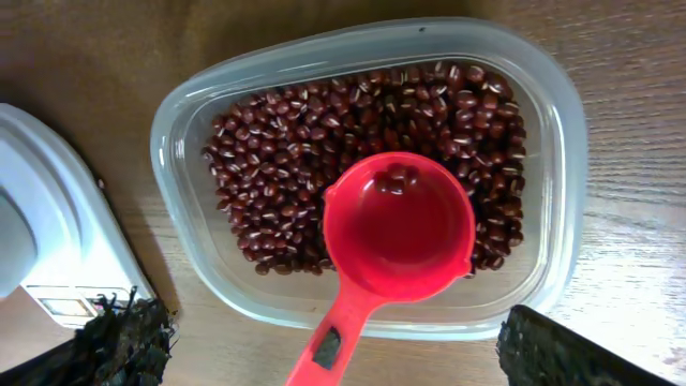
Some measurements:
lateral correction for the scoop ... Right.
L/R offset from the fingertips to the white scale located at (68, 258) ... Left by 8.6 inches.
fingertips to the scoop along approach axis ... 2.2 inches.
